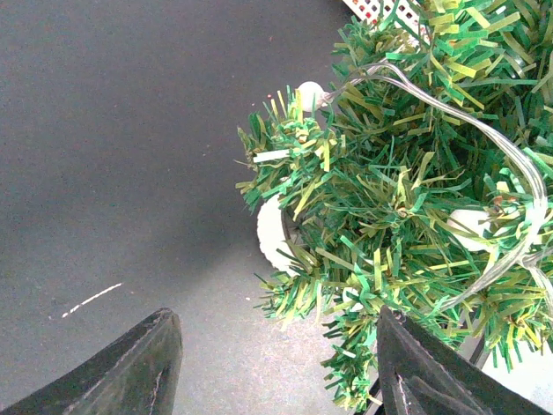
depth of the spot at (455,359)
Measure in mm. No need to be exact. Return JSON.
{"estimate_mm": 64}
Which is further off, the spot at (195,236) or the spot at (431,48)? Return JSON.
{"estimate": "spot at (195,236)"}
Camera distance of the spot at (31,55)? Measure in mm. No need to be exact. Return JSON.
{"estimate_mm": 263}
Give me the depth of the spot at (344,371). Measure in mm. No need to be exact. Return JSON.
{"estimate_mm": 143}
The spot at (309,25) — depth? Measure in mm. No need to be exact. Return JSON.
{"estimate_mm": 376}
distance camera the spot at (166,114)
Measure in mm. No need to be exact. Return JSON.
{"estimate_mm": 293}
